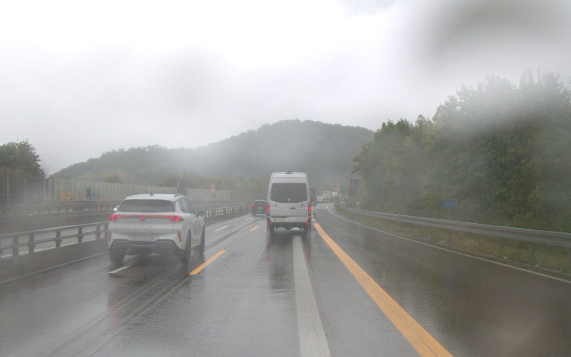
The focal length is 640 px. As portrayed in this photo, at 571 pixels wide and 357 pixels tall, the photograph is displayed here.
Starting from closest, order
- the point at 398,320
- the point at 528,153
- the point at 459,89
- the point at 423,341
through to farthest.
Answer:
the point at 423,341, the point at 398,320, the point at 528,153, the point at 459,89

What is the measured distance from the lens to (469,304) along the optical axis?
23.1 metres

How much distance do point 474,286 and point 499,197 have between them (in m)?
6.33

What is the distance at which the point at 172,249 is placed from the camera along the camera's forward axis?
13.9 metres

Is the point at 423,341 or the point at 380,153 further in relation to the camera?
the point at 380,153

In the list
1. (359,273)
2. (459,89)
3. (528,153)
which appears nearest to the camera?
(359,273)

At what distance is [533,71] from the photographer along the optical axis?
26.4m

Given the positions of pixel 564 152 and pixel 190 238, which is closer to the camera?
pixel 190 238

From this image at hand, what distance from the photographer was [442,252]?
23.7 meters

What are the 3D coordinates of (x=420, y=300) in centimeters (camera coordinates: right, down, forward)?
(496, 426, 2347)

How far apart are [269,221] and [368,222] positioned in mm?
17850

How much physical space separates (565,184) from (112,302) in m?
16.3

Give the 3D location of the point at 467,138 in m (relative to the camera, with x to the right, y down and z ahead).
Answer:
(9.10, -1.92, 32.16)

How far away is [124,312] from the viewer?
1602 centimetres

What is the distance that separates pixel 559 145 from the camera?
78.5ft

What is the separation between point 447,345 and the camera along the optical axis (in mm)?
6685

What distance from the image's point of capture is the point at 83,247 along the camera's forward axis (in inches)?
625

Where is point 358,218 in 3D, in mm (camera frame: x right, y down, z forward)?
(5883, 3070, 51618)

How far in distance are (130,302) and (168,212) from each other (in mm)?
1989

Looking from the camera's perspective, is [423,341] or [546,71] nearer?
[423,341]

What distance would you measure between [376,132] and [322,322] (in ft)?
215

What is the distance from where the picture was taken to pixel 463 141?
3529 centimetres

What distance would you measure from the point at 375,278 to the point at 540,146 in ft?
48.1
